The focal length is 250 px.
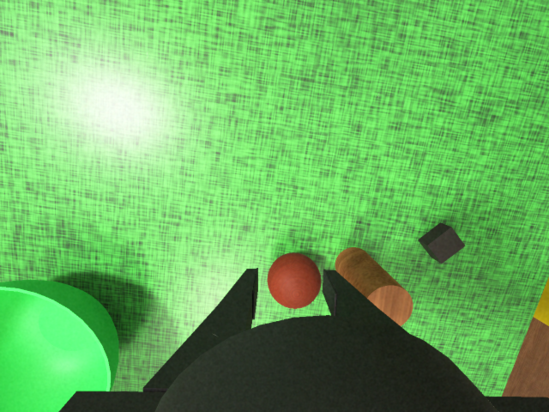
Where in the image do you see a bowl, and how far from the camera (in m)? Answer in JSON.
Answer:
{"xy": [52, 345], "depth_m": 0.295}

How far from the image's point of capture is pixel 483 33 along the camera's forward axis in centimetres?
24.8

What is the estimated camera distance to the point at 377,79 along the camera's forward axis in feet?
0.83

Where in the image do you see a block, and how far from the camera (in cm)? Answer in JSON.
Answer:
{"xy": [441, 242], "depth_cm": 27.1}

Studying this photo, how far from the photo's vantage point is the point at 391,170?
0.27m

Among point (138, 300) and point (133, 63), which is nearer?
point (133, 63)

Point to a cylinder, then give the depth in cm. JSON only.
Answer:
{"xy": [375, 283], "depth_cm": 21.0}

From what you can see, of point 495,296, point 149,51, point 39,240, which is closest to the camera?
point 149,51

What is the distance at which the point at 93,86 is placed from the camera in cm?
24.6

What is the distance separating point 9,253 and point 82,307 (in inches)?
5.17

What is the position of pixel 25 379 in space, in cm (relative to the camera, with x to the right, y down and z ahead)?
(-28.1, 19.6, 27.9)

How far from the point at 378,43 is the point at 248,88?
0.14 m

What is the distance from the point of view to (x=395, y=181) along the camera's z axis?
0.27 meters

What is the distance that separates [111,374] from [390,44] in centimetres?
42.2

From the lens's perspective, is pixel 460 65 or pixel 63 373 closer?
pixel 460 65

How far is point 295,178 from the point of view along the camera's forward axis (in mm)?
270

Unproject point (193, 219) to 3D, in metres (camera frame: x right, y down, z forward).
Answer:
(-0.090, 0.015, 0.275)

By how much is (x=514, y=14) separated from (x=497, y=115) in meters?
0.10

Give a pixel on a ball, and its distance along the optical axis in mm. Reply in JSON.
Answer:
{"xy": [294, 281], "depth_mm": 235}

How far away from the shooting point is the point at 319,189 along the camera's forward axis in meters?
0.27

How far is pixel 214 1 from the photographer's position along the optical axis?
23.5 cm
